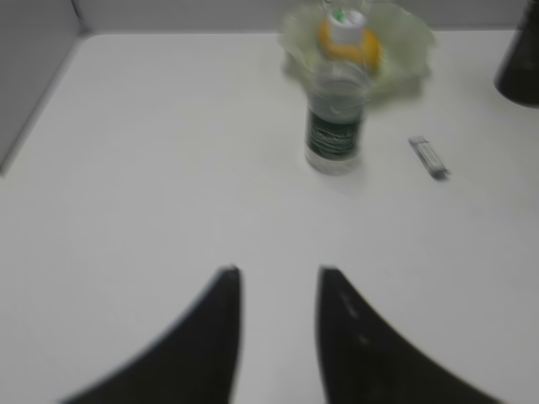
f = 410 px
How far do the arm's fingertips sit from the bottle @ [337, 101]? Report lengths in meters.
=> about 0.31 m
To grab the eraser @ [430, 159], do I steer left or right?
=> right
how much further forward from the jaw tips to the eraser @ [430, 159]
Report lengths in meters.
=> about 0.36 m
